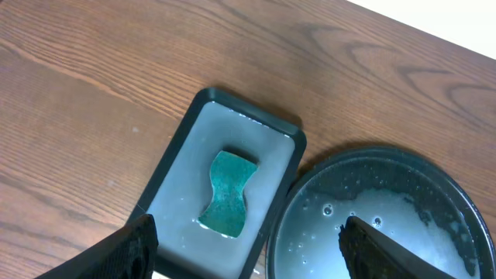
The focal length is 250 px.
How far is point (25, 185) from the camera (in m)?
0.385
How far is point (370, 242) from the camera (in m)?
0.076
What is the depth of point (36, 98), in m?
0.413
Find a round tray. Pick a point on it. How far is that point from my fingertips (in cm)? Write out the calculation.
Where the fingertips would meet: pixel (247, 228), depth ~ 9.5 cm
Round tray: pixel (376, 183), depth ~ 41.7 cm
Forward = object depth - fingertip depth = 41.7 - 9.5 = 32.2 cm
Right of the fingertips ~ 21.1 cm
Down from the fingertips ~ 3.9 cm
Total distance = sqrt(forward**2 + right**2 + down**2) = sqrt(32.2**2 + 21.1**2 + 3.9**2) = 38.7 cm
